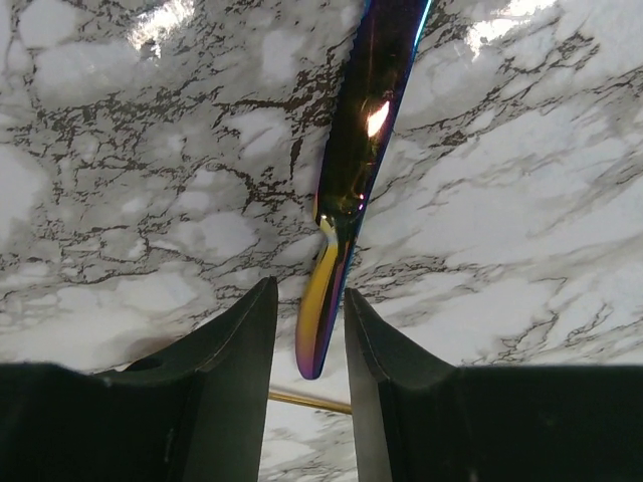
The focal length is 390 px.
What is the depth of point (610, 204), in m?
0.15
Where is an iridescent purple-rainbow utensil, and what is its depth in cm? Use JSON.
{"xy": [385, 45], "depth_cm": 11.0}
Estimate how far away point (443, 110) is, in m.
0.13
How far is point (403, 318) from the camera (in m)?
0.19
